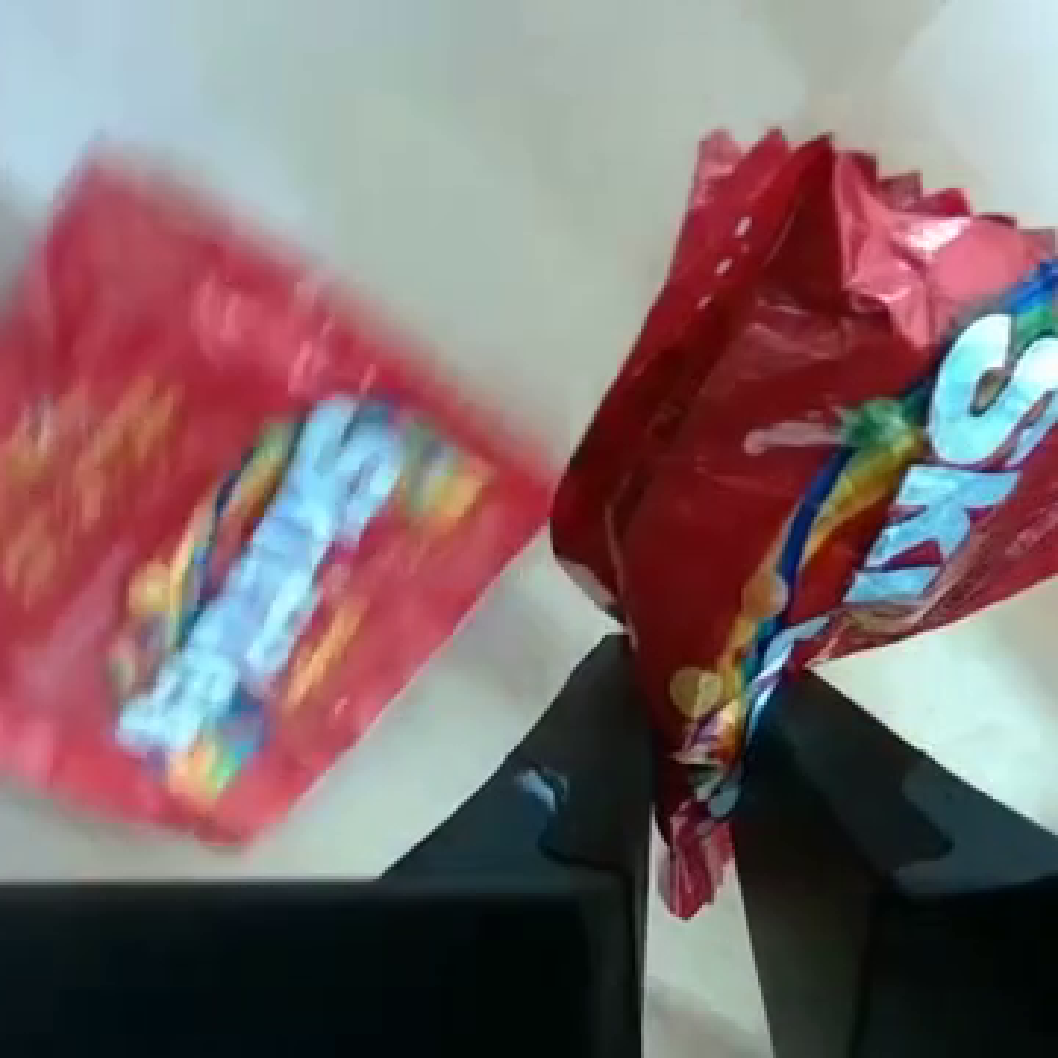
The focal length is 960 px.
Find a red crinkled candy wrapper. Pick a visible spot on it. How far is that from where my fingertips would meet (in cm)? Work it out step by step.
Where the fingertips would meet: at (709, 686), depth ~ 10.9 cm
Red crinkled candy wrapper: at (195, 512), depth ~ 13.1 cm
Ahead = object depth - fingertip depth = 13.1 - 10.9 = 2.2 cm
Right of the fingertips ~ -6.8 cm
Down from the fingertips ~ -2.0 cm
Total distance = sqrt(ahead**2 + right**2 + down**2) = sqrt(2.2**2 + (-6.8)**2 + (-2.0)**2) = 7.4 cm
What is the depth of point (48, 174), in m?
0.119
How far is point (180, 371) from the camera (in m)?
0.127
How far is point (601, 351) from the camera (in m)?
0.138
